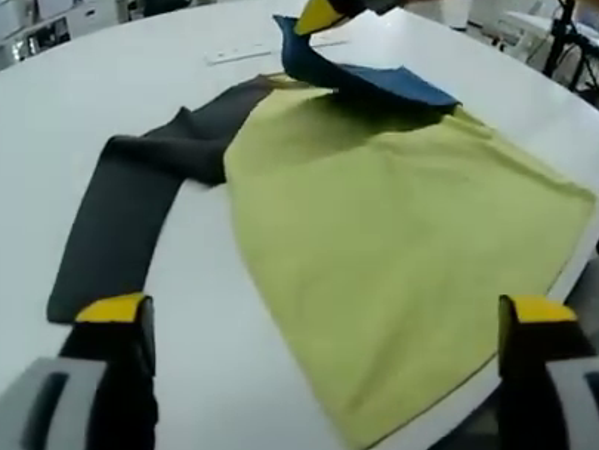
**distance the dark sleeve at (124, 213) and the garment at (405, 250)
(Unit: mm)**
244 mm

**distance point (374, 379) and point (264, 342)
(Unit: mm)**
73 mm

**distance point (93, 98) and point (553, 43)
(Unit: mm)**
1206 mm

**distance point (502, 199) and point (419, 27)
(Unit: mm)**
699 mm

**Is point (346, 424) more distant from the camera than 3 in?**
Yes

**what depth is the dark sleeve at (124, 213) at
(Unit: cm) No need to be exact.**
26 cm

